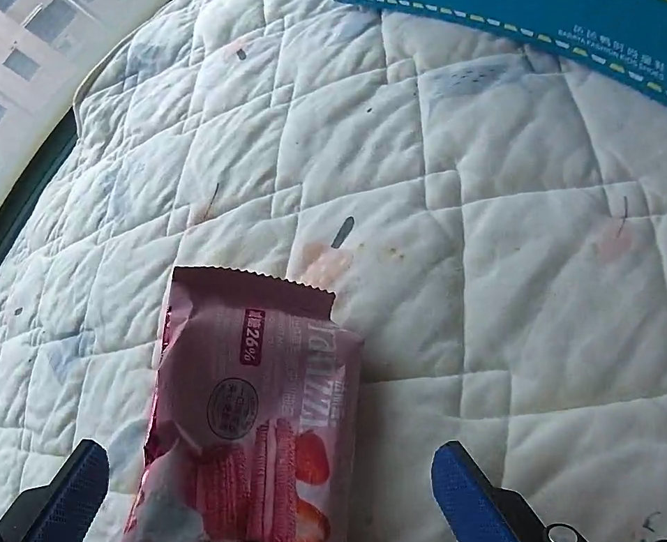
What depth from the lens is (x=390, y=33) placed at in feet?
0.720

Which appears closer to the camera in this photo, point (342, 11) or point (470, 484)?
point (470, 484)

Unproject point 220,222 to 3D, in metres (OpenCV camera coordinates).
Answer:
(-0.058, -0.026, 0.217)

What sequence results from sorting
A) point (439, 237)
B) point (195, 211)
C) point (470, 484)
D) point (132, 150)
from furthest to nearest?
point (132, 150) → point (195, 211) → point (439, 237) → point (470, 484)

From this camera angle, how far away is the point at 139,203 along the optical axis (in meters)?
0.260

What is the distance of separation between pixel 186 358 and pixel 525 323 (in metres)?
0.113

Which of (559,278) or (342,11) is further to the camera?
(342,11)

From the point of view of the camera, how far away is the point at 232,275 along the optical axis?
14.7cm

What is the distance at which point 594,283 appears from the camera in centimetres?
12.9

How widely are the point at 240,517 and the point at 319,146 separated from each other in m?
0.167

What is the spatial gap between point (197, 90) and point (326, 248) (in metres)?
0.188

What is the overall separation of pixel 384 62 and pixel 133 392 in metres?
0.219

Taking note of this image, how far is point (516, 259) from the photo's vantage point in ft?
0.473

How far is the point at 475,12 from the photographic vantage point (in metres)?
0.179

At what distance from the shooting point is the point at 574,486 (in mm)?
106

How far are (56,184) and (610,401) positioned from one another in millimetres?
441

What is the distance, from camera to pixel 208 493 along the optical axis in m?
0.118

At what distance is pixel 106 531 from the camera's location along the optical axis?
17.0 cm

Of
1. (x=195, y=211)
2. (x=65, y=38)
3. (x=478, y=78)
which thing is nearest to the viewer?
(x=478, y=78)

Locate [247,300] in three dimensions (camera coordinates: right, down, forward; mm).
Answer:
(-29, 10, 144)

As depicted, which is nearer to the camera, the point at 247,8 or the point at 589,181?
the point at 589,181

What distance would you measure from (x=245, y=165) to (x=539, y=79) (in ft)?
0.514

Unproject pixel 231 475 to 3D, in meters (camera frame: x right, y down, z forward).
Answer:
(-0.031, 0.065, 0.123)
